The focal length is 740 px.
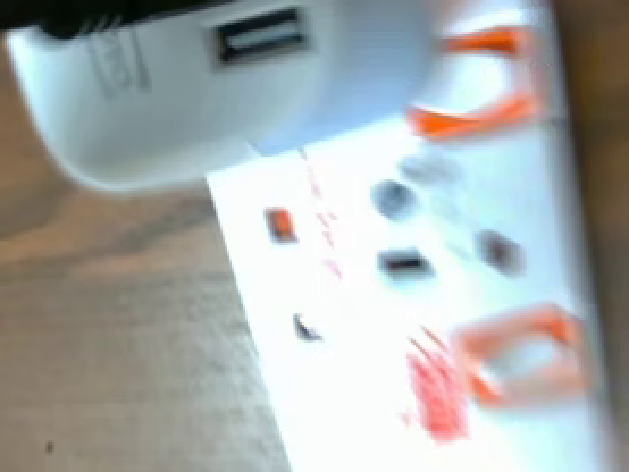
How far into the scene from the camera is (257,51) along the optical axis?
9.6 cm

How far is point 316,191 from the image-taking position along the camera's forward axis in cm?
13.8

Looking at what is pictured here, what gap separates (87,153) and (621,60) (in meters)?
0.099

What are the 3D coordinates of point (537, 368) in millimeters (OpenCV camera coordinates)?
(42, 25, 145)

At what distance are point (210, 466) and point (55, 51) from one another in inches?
5.37

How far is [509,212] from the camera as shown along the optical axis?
0.134m

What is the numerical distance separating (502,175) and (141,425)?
12.8 centimetres

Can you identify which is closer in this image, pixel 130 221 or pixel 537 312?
pixel 537 312

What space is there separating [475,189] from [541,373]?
3.9 centimetres

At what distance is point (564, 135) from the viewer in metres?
0.149

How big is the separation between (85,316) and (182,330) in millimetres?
29

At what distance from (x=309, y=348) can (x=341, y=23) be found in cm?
8.0

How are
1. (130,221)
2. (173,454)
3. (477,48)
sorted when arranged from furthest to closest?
(173,454) > (130,221) > (477,48)

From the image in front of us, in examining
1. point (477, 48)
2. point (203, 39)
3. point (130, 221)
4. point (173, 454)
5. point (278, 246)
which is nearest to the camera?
point (203, 39)

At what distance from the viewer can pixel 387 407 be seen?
154 millimetres

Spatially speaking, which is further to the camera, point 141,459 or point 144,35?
point 141,459

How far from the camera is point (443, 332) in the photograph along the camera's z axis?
0.144 m

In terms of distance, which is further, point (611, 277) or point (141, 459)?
point (141, 459)

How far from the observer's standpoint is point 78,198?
0.183m

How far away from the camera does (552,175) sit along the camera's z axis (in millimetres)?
133

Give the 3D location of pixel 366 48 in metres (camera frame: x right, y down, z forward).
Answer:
(0.007, -0.024, 0.094)

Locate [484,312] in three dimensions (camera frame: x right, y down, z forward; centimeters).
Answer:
(3.1, 1.4, 14.1)

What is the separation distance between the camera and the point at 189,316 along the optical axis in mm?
189
